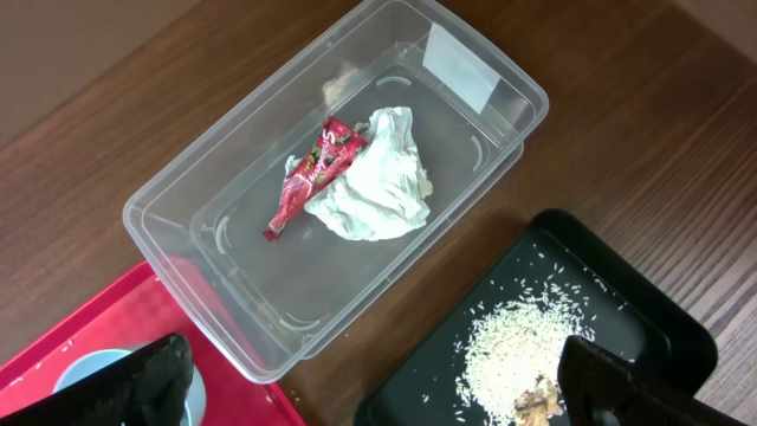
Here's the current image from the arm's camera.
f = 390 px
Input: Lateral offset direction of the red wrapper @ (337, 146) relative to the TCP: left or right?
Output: Left
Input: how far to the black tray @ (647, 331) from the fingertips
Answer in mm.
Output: ~380 millimeters
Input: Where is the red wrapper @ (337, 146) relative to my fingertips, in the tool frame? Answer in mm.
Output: 39 millimeters left; 27 millimeters down; 300 millimeters forward
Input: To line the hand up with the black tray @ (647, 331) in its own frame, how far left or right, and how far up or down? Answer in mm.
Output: 258 millimeters right; 182 millimeters down
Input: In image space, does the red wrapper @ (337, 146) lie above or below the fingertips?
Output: Above
